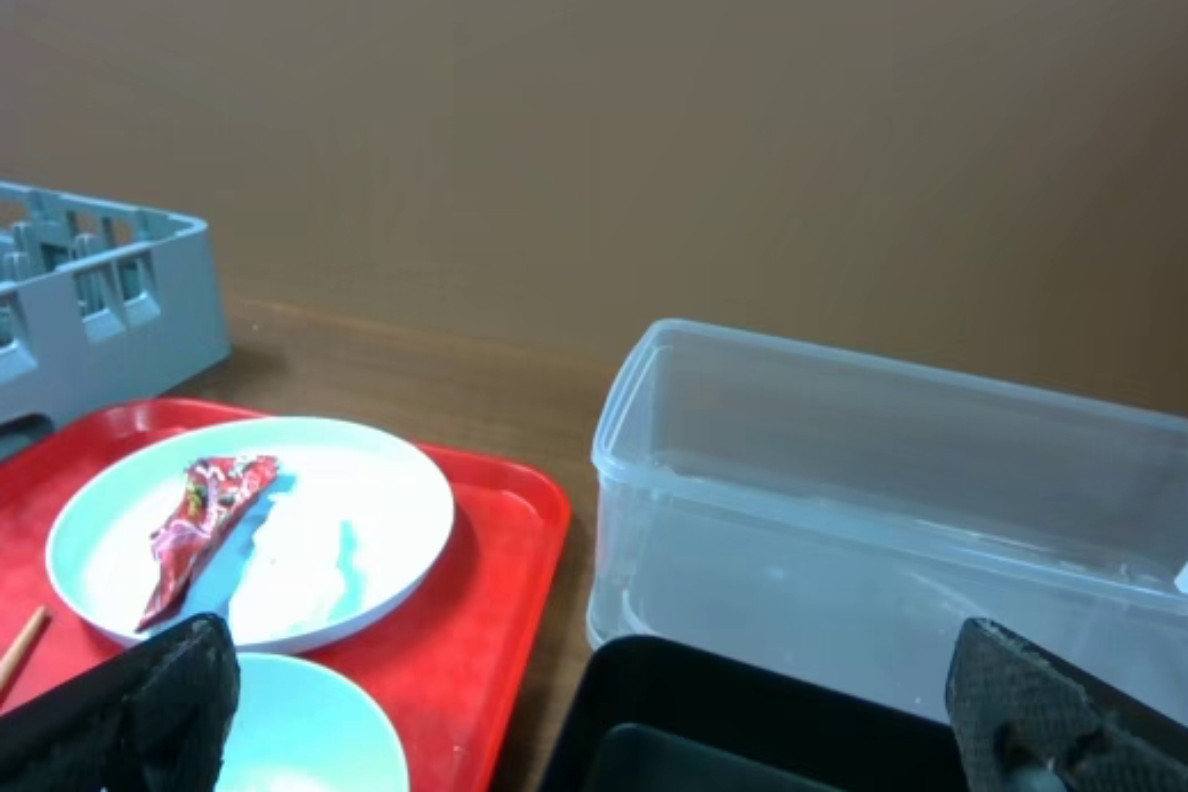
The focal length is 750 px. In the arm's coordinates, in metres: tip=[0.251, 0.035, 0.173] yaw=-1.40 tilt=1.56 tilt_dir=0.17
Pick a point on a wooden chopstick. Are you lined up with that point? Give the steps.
Wooden chopstick: pixel (8, 667)
Going straight down, the gripper lands: below the picture
Error right in the picture: about -0.213 m
Error up in the picture: about 0.142 m
Picture right, in the arm's axes = (cos(yaw), sin(yaw)) = (cos(-1.40), sin(-1.40)) = (0.170, -0.985)
Picture up, in the arm's axes = (-sin(yaw), cos(yaw)) = (0.985, 0.170)
Move = error right * picture right + error up * picture up = -0.213 * (0.170, -0.985) + 0.142 * (0.985, 0.170) = (0.104, 0.234) m
Target = tip + move = (0.251, 0.035) + (0.104, 0.234) = (0.355, 0.269) m
Length of the move = sqrt(0.104^2 + 0.234^2) = 0.256 m
Lined up (within 0.02 m)? 0.256 >= 0.02, so no
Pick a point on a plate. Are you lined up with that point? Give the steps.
Plate: pixel (328, 555)
Going straight down, the gripper lands: below the picture
Error right in the picture: about -0.113 m
Error up in the picture: about 0.226 m
Picture right, in the arm's axes = (cos(yaw), sin(yaw)) = (cos(-1.40), sin(-1.40)) = (0.170, -0.985)
Picture up, in the arm's axes = (-sin(yaw), cos(yaw)) = (0.985, 0.170)
Move = error right * picture right + error up * picture up = -0.113 * (0.170, -0.985) + 0.226 * (0.985, 0.170) = (0.203, 0.150) m
Target = tip + move = (0.251, 0.035) + (0.203, 0.150) = (0.454, 0.185) m
Length of the move = sqrt(0.203^2 + 0.150^2) = 0.252 m
Lined up (within 0.02 m)? 0.252 >= 0.02, so no
